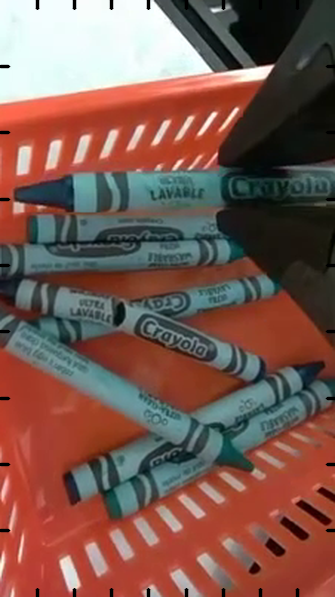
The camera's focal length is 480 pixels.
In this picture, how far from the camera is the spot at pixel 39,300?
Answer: 120 mm.
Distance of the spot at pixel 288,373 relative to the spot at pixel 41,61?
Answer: 117 mm.
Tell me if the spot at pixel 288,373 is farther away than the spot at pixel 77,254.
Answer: Yes.
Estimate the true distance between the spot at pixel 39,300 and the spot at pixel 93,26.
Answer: 87 mm.
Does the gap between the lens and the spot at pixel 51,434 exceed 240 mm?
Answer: No.
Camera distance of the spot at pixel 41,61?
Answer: 131 mm.
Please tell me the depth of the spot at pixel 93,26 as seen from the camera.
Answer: 139 mm.
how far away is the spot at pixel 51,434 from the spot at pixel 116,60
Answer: 110 mm.
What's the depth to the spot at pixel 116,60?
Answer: 140 mm.
